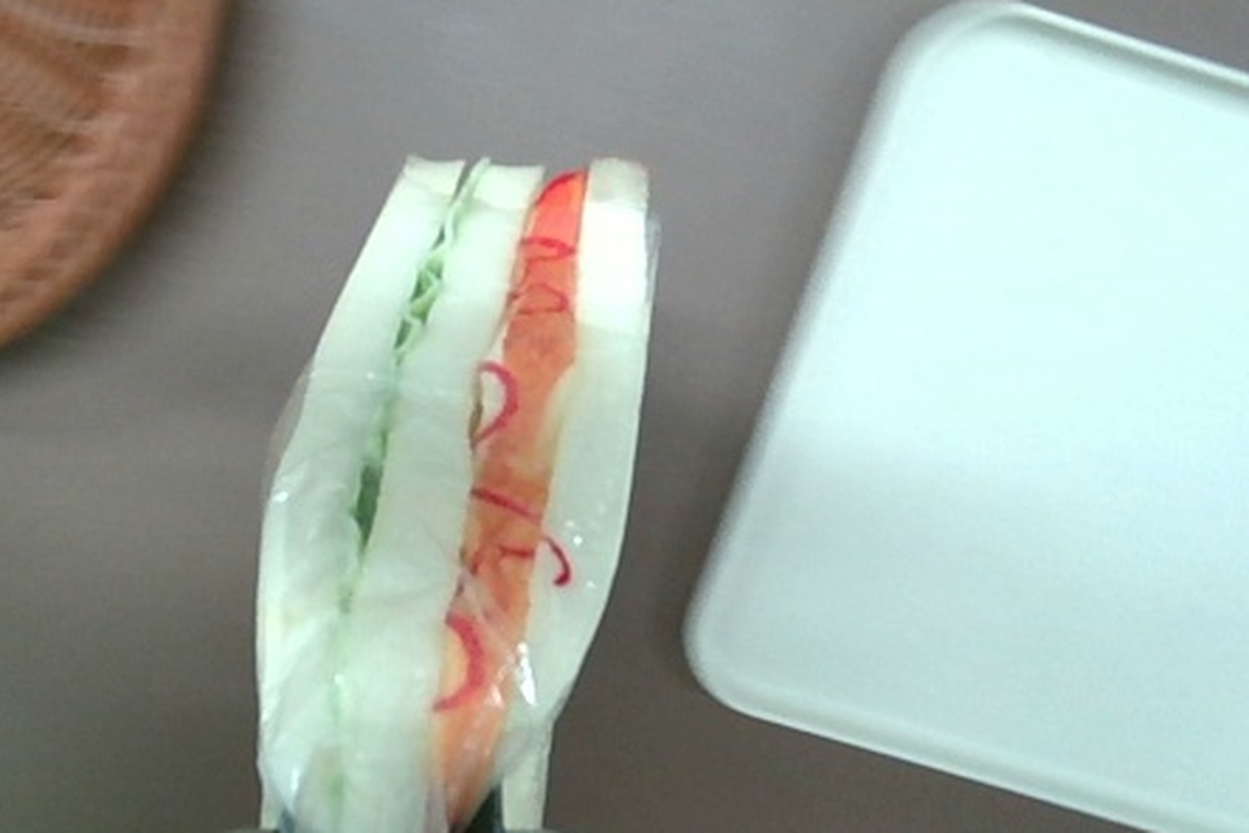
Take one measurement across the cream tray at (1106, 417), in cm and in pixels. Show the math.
Physical size ~ 27.3 cm
Edges: (1024, 793), (1238, 70)
Apparent size = sqrt((1238 - 1024)**2 + (793 - 70)**2) = 754 px
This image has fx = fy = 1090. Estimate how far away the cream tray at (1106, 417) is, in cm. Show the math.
Depth = focal length * physical size / apparent size = 1090 * 27.3 / 754 = 39.5 cm
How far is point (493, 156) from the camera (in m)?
0.38
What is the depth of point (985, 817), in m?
0.43
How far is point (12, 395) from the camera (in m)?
0.41
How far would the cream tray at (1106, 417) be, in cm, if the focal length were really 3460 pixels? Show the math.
Depth = focal length * physical size / apparent size = 3460 * 27.3 / 754 = 125.3 cm
